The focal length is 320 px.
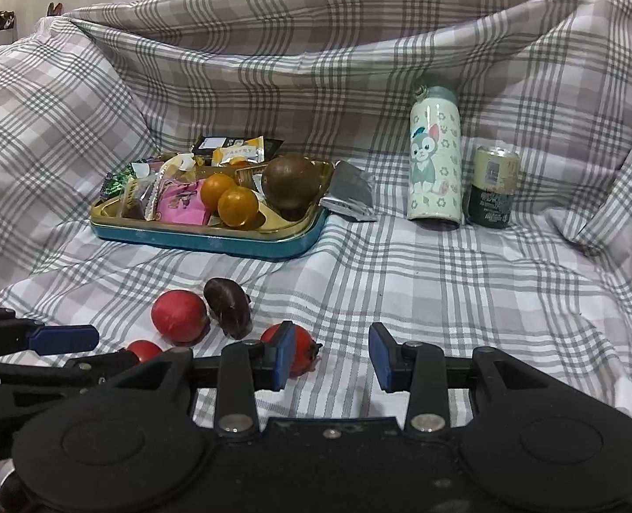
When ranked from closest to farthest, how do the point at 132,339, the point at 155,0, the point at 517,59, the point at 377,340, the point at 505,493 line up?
1. the point at 505,493
2. the point at 377,340
3. the point at 132,339
4. the point at 517,59
5. the point at 155,0

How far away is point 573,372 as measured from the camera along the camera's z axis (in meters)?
0.180

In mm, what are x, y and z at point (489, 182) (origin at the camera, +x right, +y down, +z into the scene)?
(195, -84, 329)

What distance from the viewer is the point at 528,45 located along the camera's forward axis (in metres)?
0.267

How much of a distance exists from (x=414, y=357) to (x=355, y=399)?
0.374 feet

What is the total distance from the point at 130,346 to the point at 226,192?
0.519 feet

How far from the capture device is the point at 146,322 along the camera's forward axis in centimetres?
24.1

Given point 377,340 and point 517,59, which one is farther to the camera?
point 517,59

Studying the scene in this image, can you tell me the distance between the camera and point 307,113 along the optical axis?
0.439m

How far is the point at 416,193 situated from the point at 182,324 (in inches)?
10.57

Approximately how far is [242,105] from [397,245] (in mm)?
315

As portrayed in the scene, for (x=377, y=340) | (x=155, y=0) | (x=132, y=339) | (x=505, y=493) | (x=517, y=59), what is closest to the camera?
(x=505, y=493)

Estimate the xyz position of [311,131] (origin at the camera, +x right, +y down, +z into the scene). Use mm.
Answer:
(-8, -181, 455)

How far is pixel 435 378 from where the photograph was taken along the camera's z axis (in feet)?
0.237

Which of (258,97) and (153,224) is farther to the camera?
(258,97)

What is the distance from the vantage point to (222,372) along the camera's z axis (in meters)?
0.078

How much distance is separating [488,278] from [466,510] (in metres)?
0.277

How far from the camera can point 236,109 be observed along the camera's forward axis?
453mm

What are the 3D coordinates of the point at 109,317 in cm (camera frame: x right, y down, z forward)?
(-18.2, 5.4, 24.4)

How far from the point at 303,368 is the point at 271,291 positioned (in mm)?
80

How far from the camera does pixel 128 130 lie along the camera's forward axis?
1.435 feet

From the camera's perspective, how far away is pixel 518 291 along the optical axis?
25.7 cm

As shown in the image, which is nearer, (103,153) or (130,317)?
(130,317)
